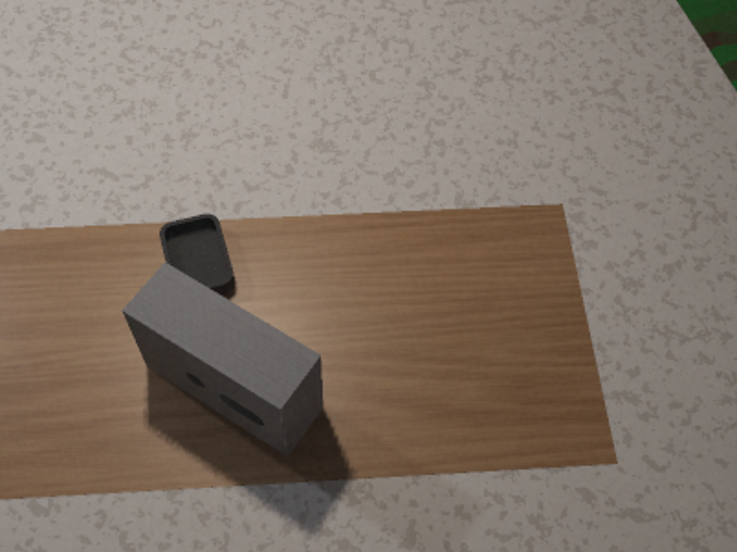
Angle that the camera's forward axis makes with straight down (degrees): 31
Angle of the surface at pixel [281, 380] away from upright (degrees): 90
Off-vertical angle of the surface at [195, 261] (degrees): 90
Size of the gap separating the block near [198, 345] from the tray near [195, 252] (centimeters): 1.6
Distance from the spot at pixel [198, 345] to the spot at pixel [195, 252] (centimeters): 15.2
